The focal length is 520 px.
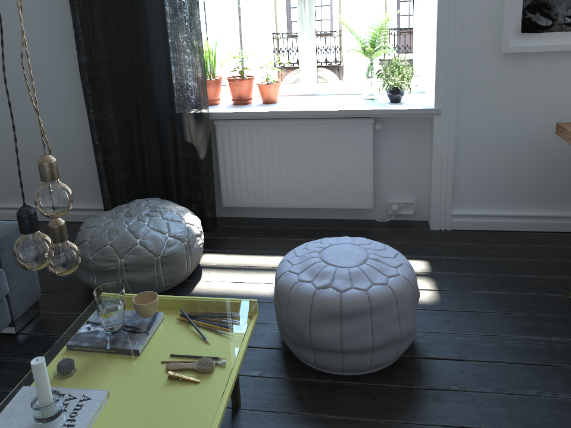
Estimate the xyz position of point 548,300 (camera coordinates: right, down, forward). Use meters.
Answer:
(1.23, 0.40, 2.54)

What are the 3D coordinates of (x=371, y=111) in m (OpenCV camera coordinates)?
(0.51, -0.60, 3.05)

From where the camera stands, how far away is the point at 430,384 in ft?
6.80

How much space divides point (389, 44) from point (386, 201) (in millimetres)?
1038

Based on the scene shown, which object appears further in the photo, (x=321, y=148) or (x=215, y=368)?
(x=215, y=368)

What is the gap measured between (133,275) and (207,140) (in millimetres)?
975

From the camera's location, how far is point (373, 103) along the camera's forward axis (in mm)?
3200

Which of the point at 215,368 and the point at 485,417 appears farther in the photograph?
the point at 215,368

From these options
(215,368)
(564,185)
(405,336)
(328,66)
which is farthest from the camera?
(215,368)

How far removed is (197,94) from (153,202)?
676 mm

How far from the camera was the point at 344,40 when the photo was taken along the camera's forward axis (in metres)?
3.41

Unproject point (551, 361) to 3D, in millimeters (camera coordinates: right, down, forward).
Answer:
(1044, 570, 2157)

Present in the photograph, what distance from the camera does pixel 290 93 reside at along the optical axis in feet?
11.8

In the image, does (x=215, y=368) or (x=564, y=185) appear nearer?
(x=564, y=185)

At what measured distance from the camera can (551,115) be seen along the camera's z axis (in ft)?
9.66

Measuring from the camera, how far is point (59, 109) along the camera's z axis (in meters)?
3.39

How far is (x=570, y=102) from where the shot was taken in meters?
2.90

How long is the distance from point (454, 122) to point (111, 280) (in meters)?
2.06

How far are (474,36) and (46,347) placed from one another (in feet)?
8.75

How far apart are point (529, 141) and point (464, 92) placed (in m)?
0.47

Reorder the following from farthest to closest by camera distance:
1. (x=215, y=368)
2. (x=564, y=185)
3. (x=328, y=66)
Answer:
(x=215, y=368)
(x=328, y=66)
(x=564, y=185)

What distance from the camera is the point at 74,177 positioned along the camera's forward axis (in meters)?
3.57

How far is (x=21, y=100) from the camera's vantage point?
11.2 ft
